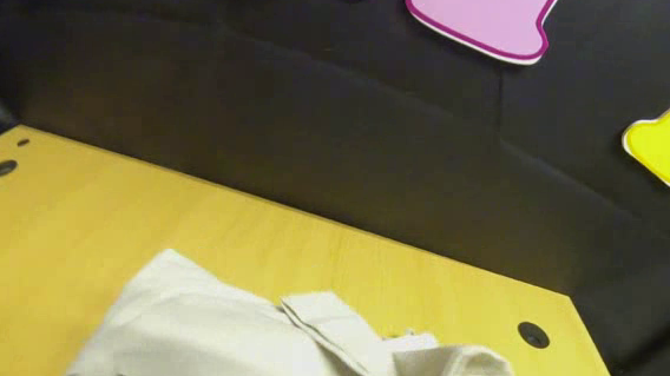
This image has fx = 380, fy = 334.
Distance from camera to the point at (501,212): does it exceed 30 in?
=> no
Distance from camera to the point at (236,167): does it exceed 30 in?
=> no
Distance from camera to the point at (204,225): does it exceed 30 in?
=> no
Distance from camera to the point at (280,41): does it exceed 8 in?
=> yes
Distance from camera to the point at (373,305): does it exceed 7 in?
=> yes
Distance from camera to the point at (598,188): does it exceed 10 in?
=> yes
